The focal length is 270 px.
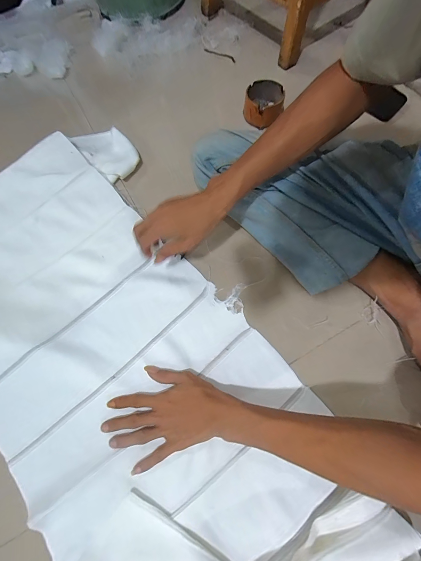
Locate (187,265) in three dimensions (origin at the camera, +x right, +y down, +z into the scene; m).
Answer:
(-0.041, -0.028, 0.472)

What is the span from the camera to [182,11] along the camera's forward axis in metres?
0.762

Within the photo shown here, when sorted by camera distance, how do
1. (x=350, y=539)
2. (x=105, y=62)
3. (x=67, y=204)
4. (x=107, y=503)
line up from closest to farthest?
(x=350, y=539) < (x=107, y=503) < (x=67, y=204) < (x=105, y=62)

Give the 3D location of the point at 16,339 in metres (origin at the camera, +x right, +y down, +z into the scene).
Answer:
(-0.310, 0.094, 0.425)

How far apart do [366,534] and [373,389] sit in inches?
6.55

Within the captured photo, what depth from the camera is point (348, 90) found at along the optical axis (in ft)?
1.022

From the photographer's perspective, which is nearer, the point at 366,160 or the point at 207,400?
the point at 207,400

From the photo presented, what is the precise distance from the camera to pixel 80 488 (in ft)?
1.225

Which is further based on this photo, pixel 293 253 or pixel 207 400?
pixel 293 253

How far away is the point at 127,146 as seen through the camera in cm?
52.8

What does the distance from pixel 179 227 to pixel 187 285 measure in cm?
13.0

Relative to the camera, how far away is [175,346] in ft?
1.418

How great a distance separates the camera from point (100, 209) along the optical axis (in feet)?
1.643

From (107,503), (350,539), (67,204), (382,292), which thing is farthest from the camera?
(67,204)

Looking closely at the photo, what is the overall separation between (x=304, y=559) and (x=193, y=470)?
5.99 inches

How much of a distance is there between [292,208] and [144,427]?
38.9 centimetres

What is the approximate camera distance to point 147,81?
0.651 m

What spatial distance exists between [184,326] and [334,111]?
0.362m

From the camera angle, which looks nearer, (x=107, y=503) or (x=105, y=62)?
(x=107, y=503)

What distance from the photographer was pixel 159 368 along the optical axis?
0.416 m

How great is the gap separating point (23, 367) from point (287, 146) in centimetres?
50.9

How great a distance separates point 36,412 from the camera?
0.412 meters

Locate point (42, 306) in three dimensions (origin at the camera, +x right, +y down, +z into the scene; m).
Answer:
(-0.277, 0.042, 0.439)
